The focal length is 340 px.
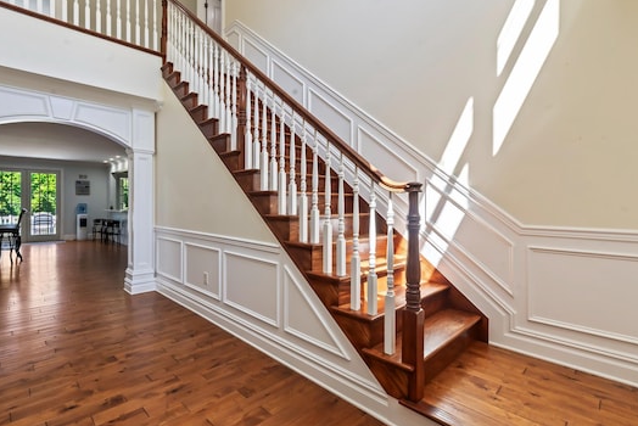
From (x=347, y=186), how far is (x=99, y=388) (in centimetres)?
250

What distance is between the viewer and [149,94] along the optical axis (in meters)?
3.98

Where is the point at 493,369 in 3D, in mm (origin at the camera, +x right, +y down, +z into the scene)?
(1052, 946, 2146)

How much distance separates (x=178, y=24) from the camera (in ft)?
13.0

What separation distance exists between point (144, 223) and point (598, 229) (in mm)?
4424

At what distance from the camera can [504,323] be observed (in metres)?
2.44

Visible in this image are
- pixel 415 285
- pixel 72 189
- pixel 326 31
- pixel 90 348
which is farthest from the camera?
pixel 72 189

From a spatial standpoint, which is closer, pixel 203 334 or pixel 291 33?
pixel 203 334

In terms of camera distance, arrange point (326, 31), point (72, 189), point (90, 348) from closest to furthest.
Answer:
point (90, 348), point (326, 31), point (72, 189)

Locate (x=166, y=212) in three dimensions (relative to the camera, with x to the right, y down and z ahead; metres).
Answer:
(-1.91, -0.01, 4.07)

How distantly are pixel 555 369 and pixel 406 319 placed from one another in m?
1.16

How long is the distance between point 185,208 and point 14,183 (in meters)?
9.07

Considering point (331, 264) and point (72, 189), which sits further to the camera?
point (72, 189)

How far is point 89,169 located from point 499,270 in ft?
39.4

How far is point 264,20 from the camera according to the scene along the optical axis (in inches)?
170

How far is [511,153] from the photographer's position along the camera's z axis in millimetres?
2403

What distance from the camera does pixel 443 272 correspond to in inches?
107

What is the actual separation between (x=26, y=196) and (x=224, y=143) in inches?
387

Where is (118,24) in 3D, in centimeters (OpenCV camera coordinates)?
(-231, -217, 365)

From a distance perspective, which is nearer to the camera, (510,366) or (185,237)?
(510,366)

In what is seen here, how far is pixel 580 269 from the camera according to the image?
2.20 metres

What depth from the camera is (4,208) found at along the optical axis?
29.2 feet

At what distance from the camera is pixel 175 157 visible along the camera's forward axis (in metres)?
3.87
